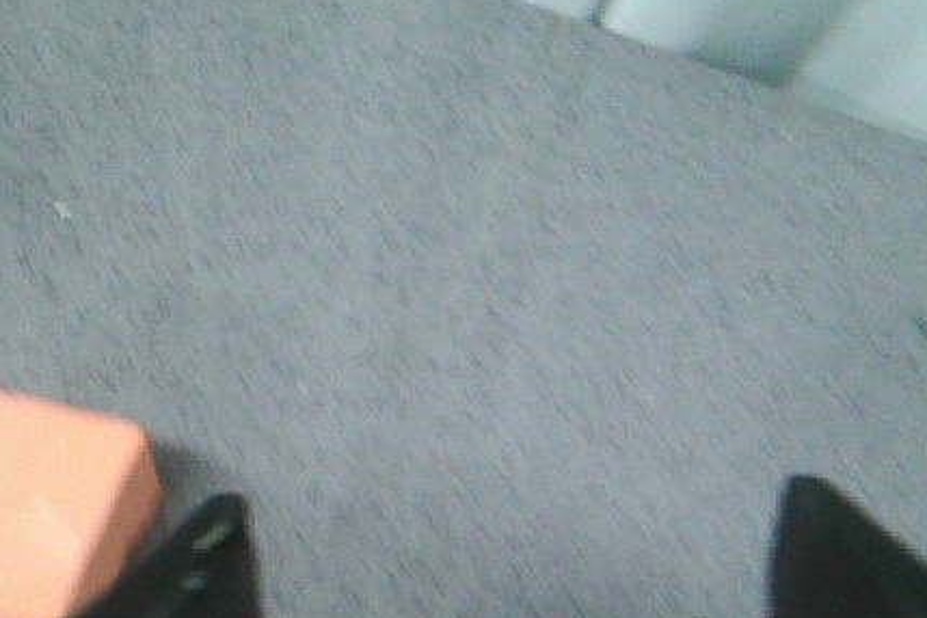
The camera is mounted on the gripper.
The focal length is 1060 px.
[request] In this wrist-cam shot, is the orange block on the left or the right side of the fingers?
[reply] Left.
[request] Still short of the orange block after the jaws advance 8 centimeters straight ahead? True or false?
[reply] True.
